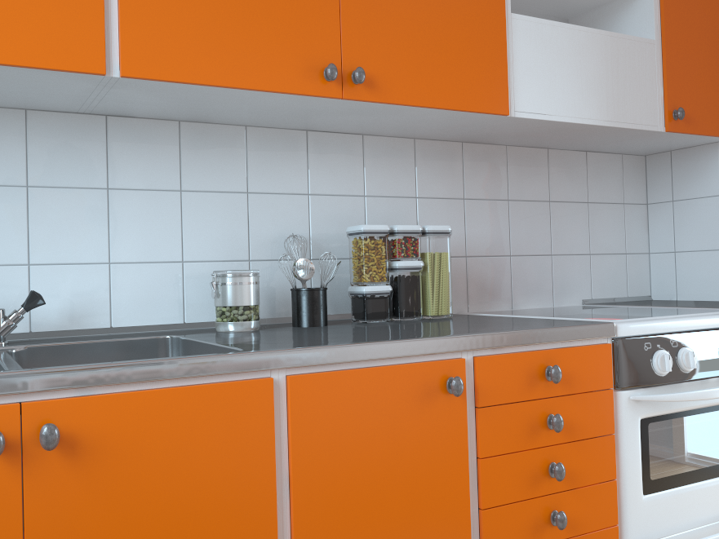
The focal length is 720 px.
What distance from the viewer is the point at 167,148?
73.2 inches

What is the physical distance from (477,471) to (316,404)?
1.36 feet

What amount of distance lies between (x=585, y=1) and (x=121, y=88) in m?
1.63

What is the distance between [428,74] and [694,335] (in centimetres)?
93

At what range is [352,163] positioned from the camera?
2.14 metres

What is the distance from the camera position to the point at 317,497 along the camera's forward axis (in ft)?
4.29

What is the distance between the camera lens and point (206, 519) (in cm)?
120

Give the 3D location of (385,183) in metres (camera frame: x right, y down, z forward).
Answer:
(0.08, -0.26, 2.20)

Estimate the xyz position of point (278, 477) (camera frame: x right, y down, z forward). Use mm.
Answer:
(-144, 370, 1285)

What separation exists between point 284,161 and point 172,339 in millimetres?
633

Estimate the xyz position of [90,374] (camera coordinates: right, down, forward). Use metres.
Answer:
(-0.42, 0.16, 1.11)

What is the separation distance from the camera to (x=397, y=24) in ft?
5.90

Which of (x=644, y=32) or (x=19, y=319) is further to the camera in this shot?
(x=644, y=32)

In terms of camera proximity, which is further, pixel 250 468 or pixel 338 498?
pixel 338 498

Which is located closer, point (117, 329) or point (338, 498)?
point (338, 498)

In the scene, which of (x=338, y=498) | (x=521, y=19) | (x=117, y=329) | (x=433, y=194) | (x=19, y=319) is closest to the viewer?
(x=338, y=498)

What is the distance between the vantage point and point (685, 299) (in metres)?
2.66

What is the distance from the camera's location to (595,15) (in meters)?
2.50

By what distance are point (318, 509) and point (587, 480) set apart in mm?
679

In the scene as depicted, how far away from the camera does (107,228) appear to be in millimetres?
1777

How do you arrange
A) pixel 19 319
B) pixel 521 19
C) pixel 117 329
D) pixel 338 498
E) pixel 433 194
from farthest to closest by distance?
pixel 433 194, pixel 521 19, pixel 117 329, pixel 19 319, pixel 338 498

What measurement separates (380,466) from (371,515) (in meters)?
0.09

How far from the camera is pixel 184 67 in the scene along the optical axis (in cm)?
152
